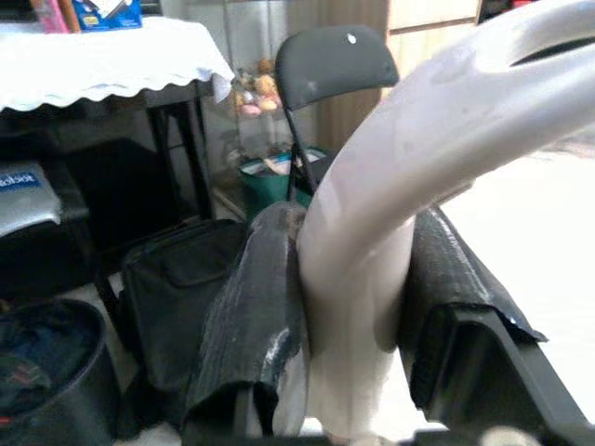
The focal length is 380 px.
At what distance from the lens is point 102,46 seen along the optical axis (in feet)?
2.33

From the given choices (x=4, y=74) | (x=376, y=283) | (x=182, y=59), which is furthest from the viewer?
(x=182, y=59)

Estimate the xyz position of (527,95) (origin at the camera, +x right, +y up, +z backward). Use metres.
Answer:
(0.036, 0.019, -0.059)

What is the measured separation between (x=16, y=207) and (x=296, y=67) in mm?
657

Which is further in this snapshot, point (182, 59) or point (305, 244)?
point (182, 59)

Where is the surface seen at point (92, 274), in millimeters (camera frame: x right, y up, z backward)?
(-466, -130, -841)

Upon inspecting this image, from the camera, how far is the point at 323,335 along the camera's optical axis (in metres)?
0.07

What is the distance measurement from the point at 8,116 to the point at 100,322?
42.2cm

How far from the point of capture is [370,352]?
0.07 metres

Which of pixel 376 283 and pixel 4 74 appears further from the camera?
pixel 4 74

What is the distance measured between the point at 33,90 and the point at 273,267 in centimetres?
80.0

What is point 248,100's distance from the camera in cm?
135.0

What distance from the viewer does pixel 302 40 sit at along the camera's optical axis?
3.003 ft

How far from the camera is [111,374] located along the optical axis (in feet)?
2.47

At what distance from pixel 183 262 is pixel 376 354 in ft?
3.03

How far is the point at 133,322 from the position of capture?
31.54 inches

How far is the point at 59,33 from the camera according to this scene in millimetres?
711

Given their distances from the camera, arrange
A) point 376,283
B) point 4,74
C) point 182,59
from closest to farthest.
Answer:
point 376,283
point 4,74
point 182,59

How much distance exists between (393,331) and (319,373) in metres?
0.02

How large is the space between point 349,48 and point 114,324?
3.025 feet

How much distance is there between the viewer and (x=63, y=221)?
2.398 feet

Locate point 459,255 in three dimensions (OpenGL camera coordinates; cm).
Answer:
(2.8, -0.6, -6.4)

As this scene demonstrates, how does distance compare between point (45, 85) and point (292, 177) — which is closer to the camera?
point (45, 85)
